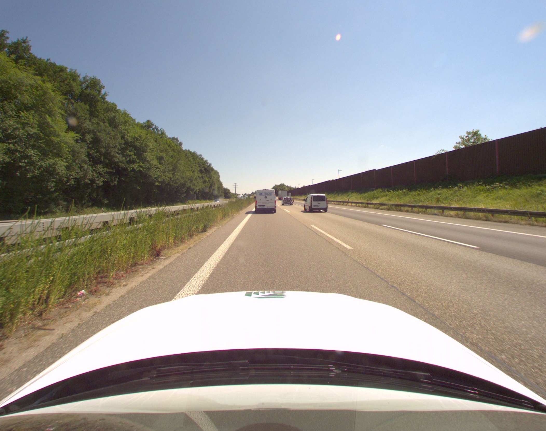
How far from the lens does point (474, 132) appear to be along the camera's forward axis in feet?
146

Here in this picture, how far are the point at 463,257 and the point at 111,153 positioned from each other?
4269 cm

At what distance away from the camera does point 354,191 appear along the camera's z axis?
5192cm

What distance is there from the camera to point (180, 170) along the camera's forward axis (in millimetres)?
64965

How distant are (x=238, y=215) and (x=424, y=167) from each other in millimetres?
26144

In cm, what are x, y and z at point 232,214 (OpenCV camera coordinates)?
(-357, -12, 2196)

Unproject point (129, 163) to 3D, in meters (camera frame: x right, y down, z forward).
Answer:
(-25.82, -9.16, 43.29)

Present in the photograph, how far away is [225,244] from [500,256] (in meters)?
7.40

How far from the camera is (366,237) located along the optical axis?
943cm

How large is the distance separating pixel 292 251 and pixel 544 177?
2247 cm

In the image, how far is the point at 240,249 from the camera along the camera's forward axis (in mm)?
7384

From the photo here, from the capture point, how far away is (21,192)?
25.3m

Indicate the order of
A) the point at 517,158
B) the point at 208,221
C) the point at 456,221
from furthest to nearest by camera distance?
the point at 517,158
the point at 456,221
the point at 208,221

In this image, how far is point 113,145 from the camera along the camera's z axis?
3654cm

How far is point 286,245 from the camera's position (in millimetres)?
7924

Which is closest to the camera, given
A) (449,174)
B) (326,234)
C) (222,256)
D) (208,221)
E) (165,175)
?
(222,256)

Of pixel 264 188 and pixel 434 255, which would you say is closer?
pixel 434 255

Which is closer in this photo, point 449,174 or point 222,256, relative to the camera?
point 222,256

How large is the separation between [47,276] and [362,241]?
8.05 metres

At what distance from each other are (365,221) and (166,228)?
1183 cm

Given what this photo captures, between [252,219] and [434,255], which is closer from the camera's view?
[434,255]

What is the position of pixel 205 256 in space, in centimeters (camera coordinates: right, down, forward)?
(-180, 104, 661)

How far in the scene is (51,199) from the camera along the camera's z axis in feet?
98.1
